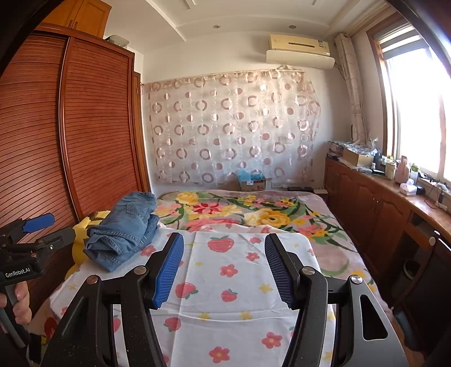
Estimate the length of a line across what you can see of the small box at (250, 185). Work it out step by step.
Physical size ~ 29.7 cm
Edge pixels: (240, 186), (265, 185)
Size in the image = sqrt((265 - 240)**2 + (186 - 185)**2) = 25 px
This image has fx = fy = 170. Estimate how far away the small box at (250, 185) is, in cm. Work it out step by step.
Depth = focal length * physical size / size in the image = 170 * 29.7 / 25 = 202.0 cm
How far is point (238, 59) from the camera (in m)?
1.641
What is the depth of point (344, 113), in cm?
168.7
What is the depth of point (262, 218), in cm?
114.7
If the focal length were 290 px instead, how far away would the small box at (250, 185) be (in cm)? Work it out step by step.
Depth = focal length * physical size / size in the image = 290 * 29.7 / 25 = 344.5 cm
